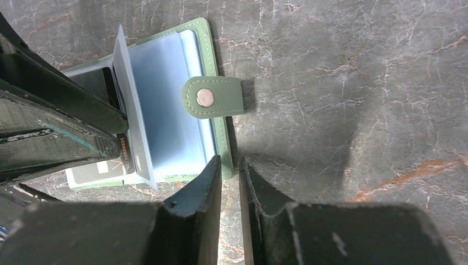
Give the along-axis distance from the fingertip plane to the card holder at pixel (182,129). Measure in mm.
Approx. 23 millimeters.

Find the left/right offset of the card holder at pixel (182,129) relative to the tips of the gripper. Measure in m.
I'd say 0.032 meters to the left.

